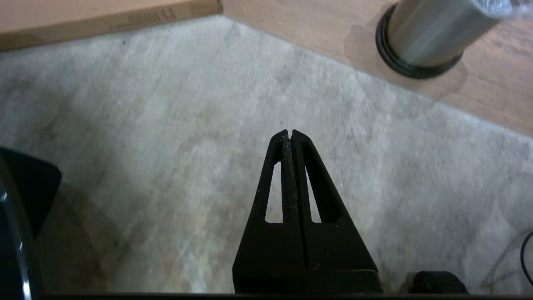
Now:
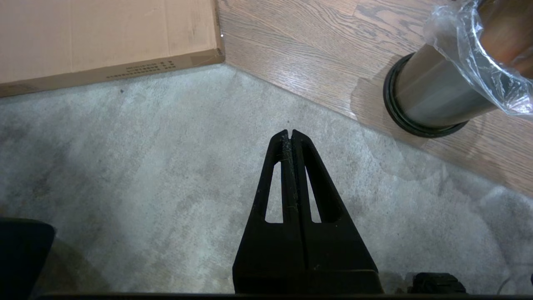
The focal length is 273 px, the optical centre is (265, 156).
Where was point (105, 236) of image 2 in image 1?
[109, 178]
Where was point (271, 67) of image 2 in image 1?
[268, 17]
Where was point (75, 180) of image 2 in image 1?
[80, 126]
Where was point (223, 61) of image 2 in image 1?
[221, 12]
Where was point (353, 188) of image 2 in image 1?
[349, 128]
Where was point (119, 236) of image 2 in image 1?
[123, 177]
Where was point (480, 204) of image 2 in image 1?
[471, 139]
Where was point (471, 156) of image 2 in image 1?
[462, 95]
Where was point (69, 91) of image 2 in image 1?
[73, 43]
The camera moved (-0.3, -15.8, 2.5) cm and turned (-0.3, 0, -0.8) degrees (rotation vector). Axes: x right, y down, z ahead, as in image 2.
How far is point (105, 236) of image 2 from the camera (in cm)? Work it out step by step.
Match in image 1: (109, 178)
Lens distortion: small
With the camera's turn undone = (109, 178) rotated by (0.3, 0, 0.8) degrees = (109, 174)
Disparity in y = 174 − 236 = -62 px
Pixels from centre = 174 − 156 = 18 px
Depth = (focal length × move down − pixels from centre × move ahead) ÷ disparity = (273 × (-15.8) − 18 × 2.5) ÷ (-62) = (-4313.4 − 45) ÷ (-62) = -4358.4 ÷ (-62) = 70.3 cm
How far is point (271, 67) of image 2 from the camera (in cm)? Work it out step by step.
Match in image 1: (268, 17)
Lens distortion: small
With the camera's turn undone = (268, 17) rotated by (0.3, 0, 0.8) degrees = (270, 15)
Disparity in y = 15 − 67 = -52 px
Pixels from centre = 15 − 156 = -141 px
Depth = (focal length × move down − pixels from centre × move ahead) ÷ disparity = (273 × (-15.8) − (-141) × 2.5) ÷ (-52) = (-4313.4 − (-352.5)) ÷ (-52) = -3960.9 ÷ (-52) = 76.2 cm
